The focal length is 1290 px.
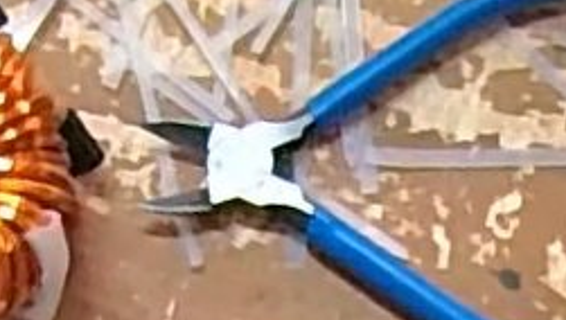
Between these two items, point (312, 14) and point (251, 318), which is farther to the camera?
point (312, 14)

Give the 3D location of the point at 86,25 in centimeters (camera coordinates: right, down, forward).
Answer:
(-5.9, -4.0, 38.8)

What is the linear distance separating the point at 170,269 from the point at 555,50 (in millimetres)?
131

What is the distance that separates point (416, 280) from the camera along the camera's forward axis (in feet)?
1.119

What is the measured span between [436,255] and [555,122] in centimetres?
5.5

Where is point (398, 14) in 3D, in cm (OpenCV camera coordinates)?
(3.5, -4.4, 38.8)

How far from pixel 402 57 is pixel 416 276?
70 mm

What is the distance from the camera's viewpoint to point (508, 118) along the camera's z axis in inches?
14.65

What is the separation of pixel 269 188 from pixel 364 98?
4.3 centimetres

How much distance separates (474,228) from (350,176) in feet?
0.124

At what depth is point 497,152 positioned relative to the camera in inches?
14.45

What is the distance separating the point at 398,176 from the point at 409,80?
3.2 centimetres

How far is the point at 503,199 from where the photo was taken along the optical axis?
0.360m

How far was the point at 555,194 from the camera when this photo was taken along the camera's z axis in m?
0.361

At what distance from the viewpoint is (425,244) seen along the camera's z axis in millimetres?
355

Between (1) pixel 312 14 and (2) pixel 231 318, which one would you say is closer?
(2) pixel 231 318

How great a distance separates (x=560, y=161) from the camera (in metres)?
0.365

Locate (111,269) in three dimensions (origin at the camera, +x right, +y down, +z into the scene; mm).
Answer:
(-47, 30, 355)

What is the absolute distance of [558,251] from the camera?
1.162 feet

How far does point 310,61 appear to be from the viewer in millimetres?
380
